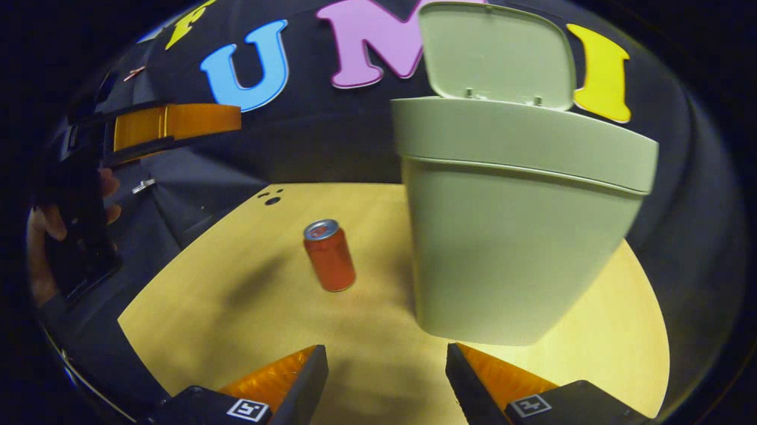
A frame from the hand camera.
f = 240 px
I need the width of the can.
Roughly 5.7 cm.
